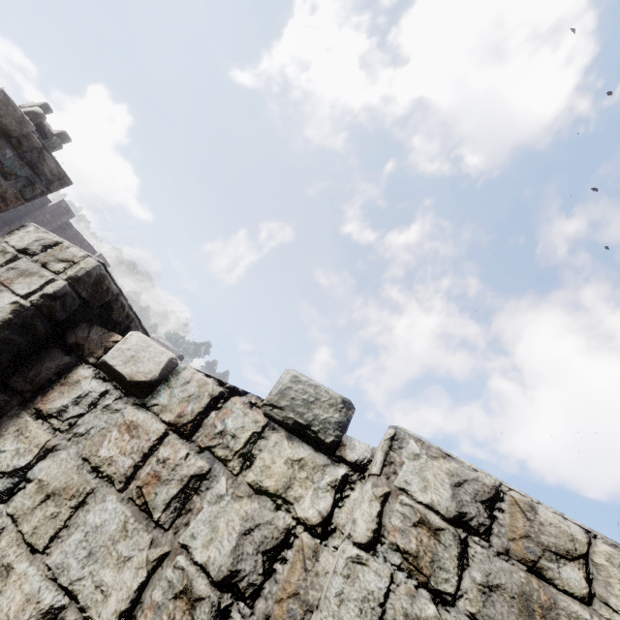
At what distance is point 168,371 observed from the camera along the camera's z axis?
8.57 feet

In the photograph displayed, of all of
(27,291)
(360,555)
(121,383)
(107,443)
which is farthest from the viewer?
(27,291)

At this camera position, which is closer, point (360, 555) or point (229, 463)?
point (360, 555)

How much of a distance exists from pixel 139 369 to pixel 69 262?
1.36m

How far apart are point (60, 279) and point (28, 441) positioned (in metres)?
1.37

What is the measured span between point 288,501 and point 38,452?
182cm

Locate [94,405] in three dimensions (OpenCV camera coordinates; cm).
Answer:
(-170, 75, 245)

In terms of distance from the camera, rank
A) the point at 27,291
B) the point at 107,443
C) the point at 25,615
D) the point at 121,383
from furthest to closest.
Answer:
the point at 27,291
the point at 121,383
the point at 107,443
the point at 25,615

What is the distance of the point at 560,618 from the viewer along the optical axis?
140 centimetres

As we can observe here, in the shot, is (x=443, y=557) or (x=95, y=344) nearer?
(x=443, y=557)

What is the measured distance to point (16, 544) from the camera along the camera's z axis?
1.87 m

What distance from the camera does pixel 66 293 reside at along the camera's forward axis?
280 centimetres

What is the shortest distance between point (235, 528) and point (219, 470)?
0.37 meters

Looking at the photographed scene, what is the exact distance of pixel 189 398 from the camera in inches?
98.1

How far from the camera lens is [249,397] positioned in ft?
8.21

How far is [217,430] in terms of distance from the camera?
7.64ft

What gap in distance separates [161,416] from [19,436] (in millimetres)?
1003

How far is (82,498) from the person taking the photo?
2.03 meters

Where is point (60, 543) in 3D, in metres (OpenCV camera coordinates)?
(-1.51, 1.42, 1.88)

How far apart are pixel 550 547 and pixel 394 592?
33.1 inches

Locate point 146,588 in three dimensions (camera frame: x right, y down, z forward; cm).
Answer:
(-92, 157, 175)

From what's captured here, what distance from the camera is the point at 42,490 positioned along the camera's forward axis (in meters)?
2.06
